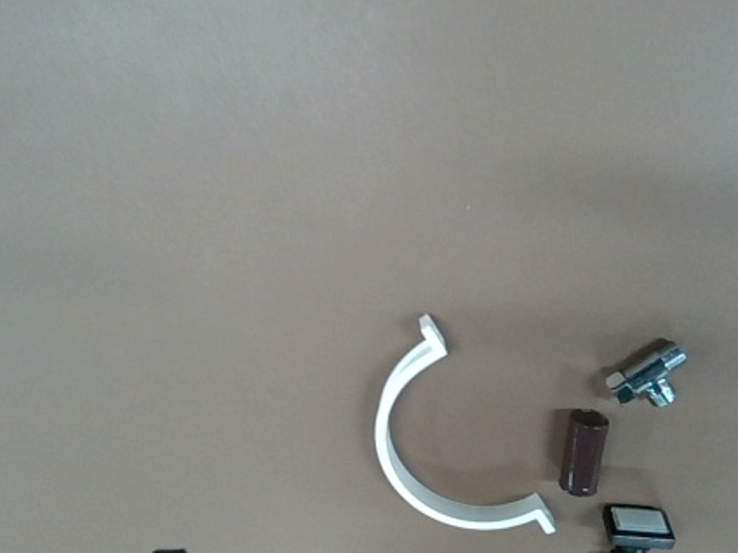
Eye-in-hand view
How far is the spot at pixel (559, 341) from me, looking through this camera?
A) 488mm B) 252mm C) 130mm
A) 488mm
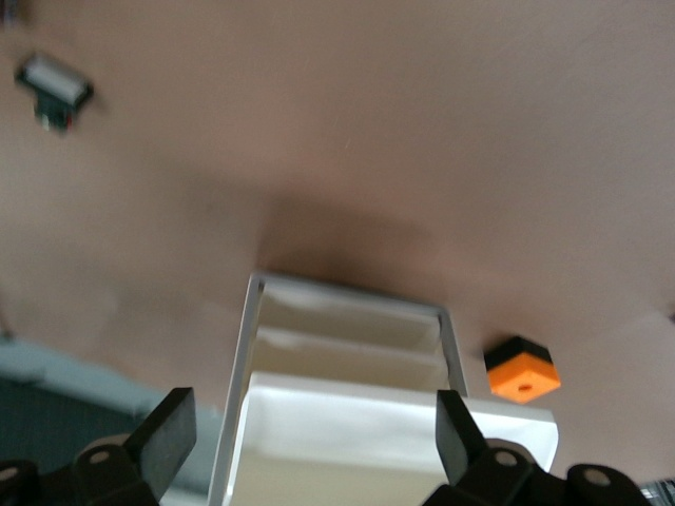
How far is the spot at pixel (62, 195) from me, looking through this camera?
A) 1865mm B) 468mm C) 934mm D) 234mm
B) 468mm
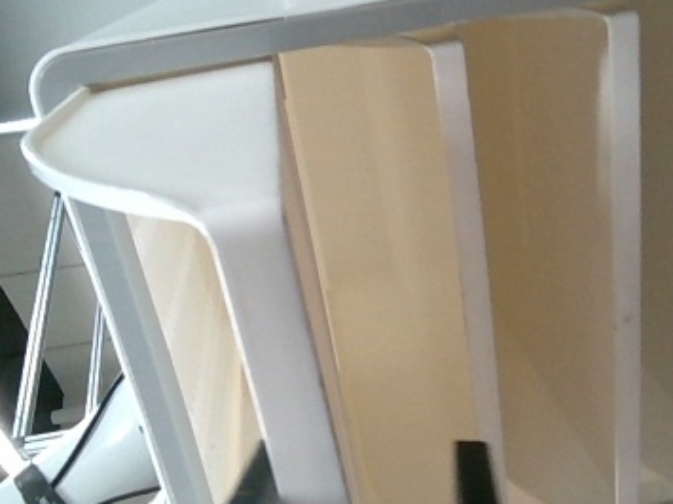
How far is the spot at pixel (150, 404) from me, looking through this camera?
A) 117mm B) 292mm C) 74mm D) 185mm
B) 292mm
